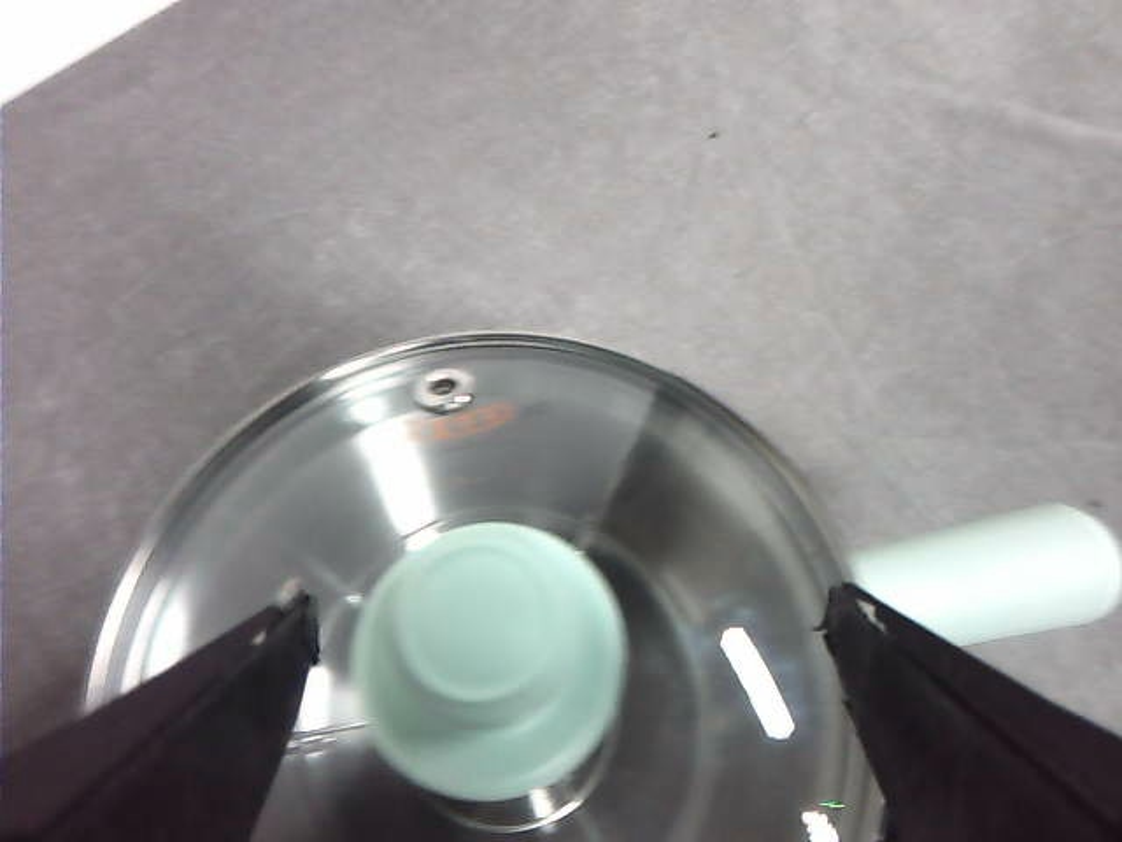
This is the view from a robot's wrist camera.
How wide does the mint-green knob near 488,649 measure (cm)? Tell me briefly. The span of the mint-green knob near 488,649 from edge to edge is 4.9 centimeters.
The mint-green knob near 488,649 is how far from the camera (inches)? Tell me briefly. The range from the camera to the mint-green knob near 488,649 is 5.0 inches.
